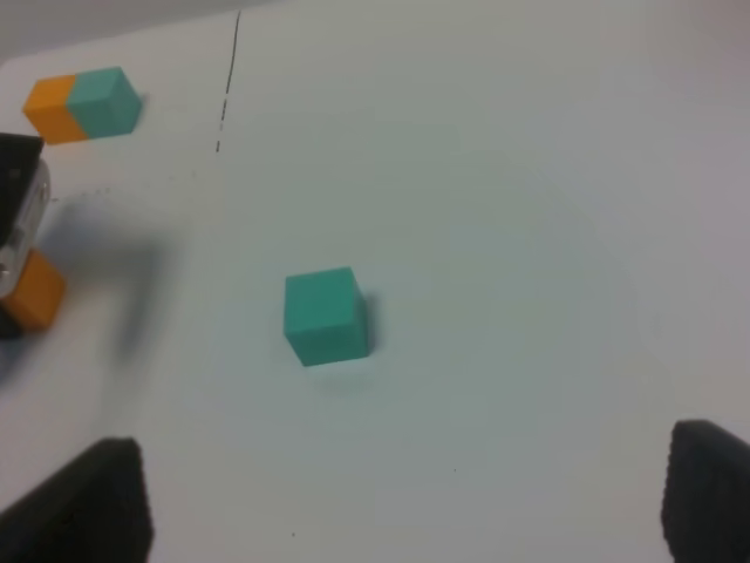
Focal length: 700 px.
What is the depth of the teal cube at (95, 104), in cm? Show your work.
True size ~ 5.9 cm
Endpoints: (69, 109), (138, 97)
Apparent size = sqrt((138 - 69)**2 + (109 - 97)**2) = 70 px
Distance = focal length * true size / apparent size = 700 * 5.9 / 70 = 59.0 cm
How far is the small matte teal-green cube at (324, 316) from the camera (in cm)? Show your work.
True size ~ 5.4 cm
Endpoints: (318, 273), (331, 362)
Apparent size = sqrt((331 - 318)**2 + (362 - 273)**2) = 90 px
Distance = focal length * true size / apparent size = 700 * 5.4 / 90 = 42.0 cm
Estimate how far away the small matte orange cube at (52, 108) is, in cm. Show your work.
True size ~ 5.5 cm
Endpoints: (46, 78), (59, 143)
Apparent size = sqrt((59 - 46)**2 + (143 - 78)**2) = 66 px
Distance = focal length * true size / apparent size = 700 * 5.5 / 66 = 58.3 cm
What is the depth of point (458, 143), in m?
0.522
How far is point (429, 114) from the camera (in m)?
0.549
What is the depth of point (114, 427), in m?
0.425
